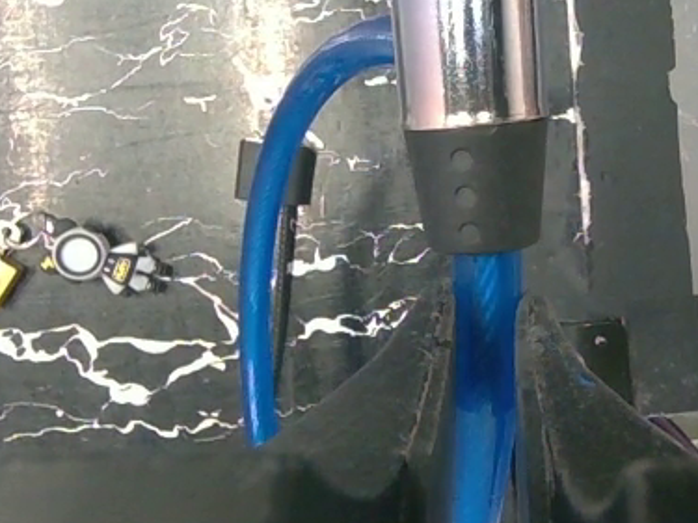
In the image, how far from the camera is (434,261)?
0.433 meters

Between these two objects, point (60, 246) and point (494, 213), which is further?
point (60, 246)

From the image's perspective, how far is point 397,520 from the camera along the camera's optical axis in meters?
0.065

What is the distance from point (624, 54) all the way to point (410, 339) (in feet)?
1.134

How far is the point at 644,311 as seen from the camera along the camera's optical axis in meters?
0.422

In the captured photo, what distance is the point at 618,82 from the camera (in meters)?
0.411

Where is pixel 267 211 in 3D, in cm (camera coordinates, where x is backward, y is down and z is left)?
(-23.9, -1.5, 2.2)

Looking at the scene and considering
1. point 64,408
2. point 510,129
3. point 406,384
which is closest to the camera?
point 406,384

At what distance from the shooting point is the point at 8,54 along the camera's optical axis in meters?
0.449

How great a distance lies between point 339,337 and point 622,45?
0.718 feet

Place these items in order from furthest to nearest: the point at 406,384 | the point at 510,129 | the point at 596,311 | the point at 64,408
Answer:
the point at 64,408 > the point at 596,311 > the point at 510,129 > the point at 406,384

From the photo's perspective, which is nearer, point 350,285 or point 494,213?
point 494,213

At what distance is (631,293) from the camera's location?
42.2 centimetres

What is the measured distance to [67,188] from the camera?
452 millimetres

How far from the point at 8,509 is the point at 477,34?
99mm

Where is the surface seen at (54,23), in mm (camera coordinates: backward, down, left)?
(-445, -125, 150)

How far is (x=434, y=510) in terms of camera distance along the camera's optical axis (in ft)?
0.319

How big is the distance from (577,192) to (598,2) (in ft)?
0.337

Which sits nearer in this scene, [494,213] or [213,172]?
[494,213]

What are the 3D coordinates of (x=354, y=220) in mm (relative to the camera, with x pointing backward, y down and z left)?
(-436, -22, -5)

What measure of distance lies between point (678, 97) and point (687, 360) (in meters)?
0.144

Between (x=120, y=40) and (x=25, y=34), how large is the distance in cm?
4.9

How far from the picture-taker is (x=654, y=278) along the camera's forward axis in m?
0.419
